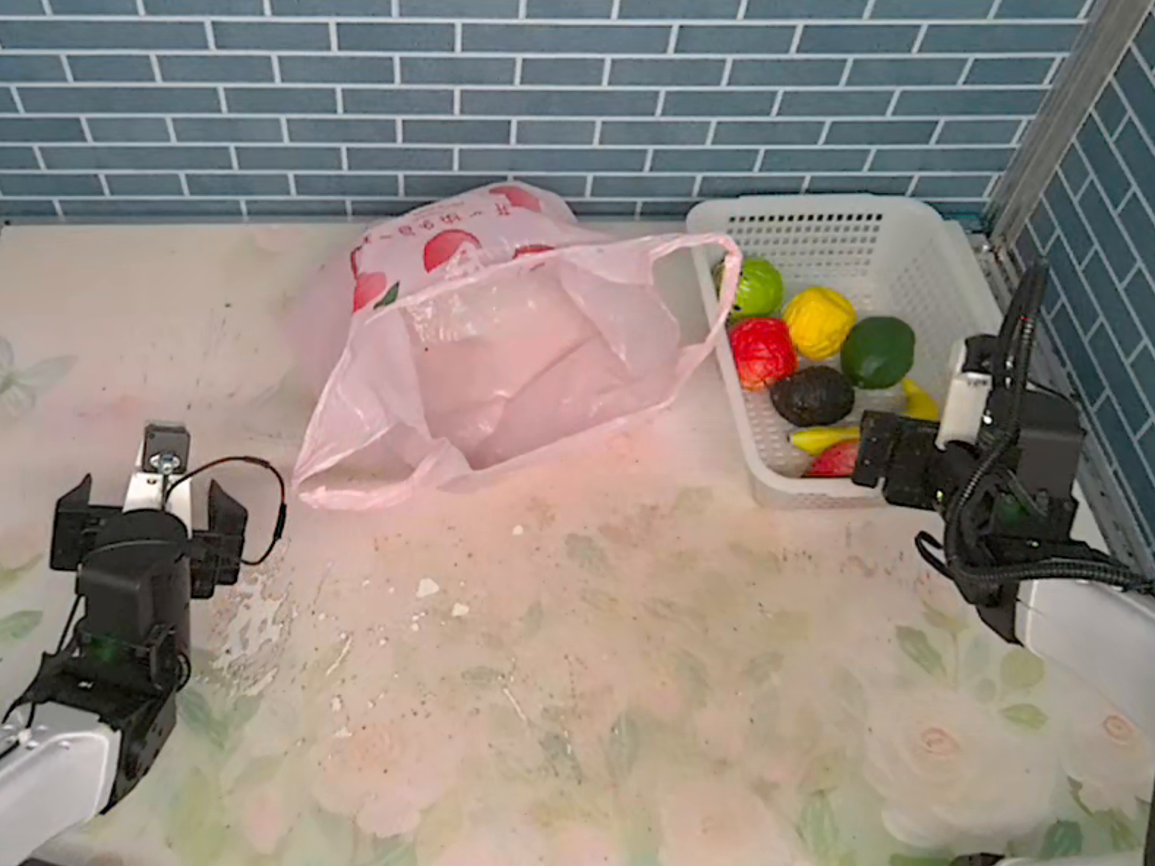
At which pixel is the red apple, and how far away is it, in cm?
(761, 350), 103.8 cm
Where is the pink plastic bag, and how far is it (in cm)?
(483, 332), 113.3 cm
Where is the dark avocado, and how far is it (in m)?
(813, 397), 1.020 m
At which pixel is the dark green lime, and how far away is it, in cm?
(877, 351), 106.8 cm
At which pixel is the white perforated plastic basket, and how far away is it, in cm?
(895, 258), 116.1 cm
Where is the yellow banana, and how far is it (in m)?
(801, 441), 1.017 m
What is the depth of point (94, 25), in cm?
107.0
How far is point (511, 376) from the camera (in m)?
1.10
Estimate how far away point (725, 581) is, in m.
0.96
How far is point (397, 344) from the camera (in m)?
0.92
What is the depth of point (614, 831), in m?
0.83
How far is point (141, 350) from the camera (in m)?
1.12
